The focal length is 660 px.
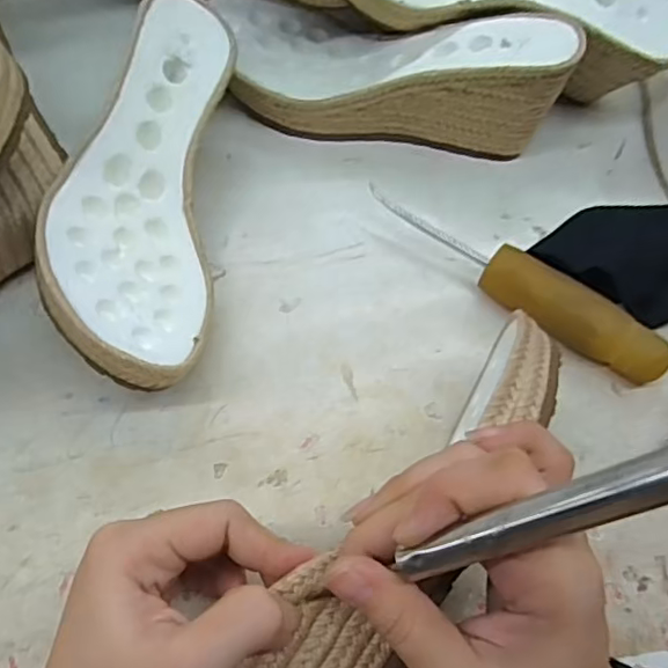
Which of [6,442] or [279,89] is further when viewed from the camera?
[279,89]

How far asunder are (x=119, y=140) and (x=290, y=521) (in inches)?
8.29

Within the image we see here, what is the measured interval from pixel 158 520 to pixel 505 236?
271 mm

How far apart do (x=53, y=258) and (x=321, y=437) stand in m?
0.15

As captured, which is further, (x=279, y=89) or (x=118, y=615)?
(x=279, y=89)

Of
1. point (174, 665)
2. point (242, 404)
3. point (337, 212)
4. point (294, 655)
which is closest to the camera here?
point (174, 665)

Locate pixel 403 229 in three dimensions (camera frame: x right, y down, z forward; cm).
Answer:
(4.0, -5.5, 40.0)

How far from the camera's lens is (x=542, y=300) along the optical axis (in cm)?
34.6

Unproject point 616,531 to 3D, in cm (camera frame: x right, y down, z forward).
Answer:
(13.3, 9.5, 29.5)

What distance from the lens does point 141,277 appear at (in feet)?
1.09

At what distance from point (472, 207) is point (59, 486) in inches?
10.99

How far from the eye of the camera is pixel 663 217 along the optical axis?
0.38 metres

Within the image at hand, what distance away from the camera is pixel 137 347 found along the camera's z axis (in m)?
0.30

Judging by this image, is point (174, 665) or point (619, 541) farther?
point (619, 541)

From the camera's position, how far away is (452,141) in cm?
43.6

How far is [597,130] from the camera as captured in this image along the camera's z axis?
0.46 m

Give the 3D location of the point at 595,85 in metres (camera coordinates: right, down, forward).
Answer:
(0.161, -0.146, 0.443)

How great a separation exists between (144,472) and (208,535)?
10.2 cm

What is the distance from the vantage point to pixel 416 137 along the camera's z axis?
441mm

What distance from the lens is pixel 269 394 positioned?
0.34 metres

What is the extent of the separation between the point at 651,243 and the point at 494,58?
0.13m

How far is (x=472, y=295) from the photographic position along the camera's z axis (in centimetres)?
36.8

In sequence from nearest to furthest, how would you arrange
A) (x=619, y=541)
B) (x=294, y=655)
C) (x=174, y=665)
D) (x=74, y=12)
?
(x=174, y=665)
(x=294, y=655)
(x=619, y=541)
(x=74, y=12)
